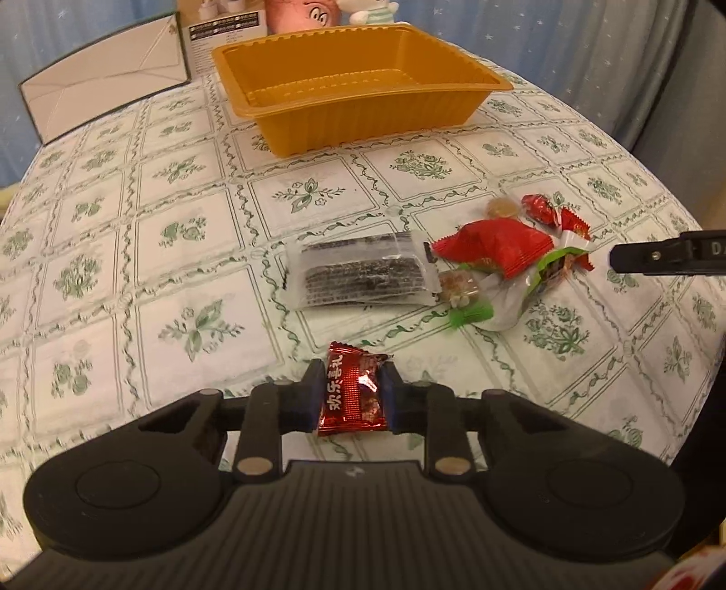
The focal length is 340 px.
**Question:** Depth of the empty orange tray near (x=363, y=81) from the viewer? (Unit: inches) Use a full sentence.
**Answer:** The z-distance from the camera to the empty orange tray near (x=363, y=81) is 14.6 inches.

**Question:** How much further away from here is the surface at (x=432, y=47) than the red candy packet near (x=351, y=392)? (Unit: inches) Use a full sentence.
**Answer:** The depth gap between the red candy packet near (x=351, y=392) and the farther surface at (x=432, y=47) is 7.7 inches.

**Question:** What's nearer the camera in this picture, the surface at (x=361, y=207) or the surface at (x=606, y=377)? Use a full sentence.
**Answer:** Of the two, the surface at (x=361, y=207) and the surface at (x=606, y=377), the one nearest the camera is the surface at (x=606, y=377).

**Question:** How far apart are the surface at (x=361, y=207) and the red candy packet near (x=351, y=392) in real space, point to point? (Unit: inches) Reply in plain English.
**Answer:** Straight-line distance, the surface at (x=361, y=207) to the red candy packet near (x=351, y=392): 5.7 inches.

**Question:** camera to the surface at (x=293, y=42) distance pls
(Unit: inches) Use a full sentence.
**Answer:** From the lens, the surface at (x=293, y=42) is about 12.8 inches away.

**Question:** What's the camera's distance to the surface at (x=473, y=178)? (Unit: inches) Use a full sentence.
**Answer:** Along the camera's viewing axis, the surface at (x=473, y=178) is 10.6 inches out.

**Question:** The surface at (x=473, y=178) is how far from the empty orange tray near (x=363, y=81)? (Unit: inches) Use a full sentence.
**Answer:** The direct distance between the empty orange tray near (x=363, y=81) and the surface at (x=473, y=178) works out to 8.4 inches.

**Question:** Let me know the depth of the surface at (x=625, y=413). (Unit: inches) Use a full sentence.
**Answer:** Looking through the camera, the surface at (x=625, y=413) is about 6.0 inches away.

